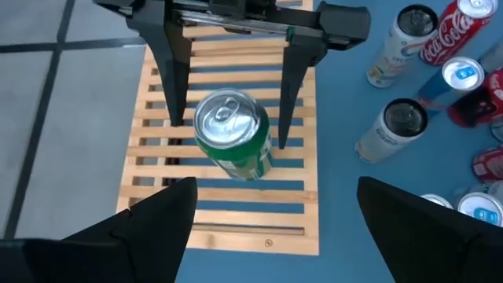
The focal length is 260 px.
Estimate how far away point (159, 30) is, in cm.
17.2
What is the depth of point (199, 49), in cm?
37.8
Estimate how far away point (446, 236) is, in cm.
6.3
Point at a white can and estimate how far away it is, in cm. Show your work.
Position in the image: (411, 31)
Opposite edges: (387, 35), (412, 56)
Span in the image = √((412 − 387)² + (56 − 35)²) = 33 px
Real span ≈ 5.0 cm
Distance from the camera = focal length × real span / span in the image = 260 × 5.0 / 33 = 39.4 cm
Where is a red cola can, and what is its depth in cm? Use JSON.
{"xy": [467, 14], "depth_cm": 38.5}
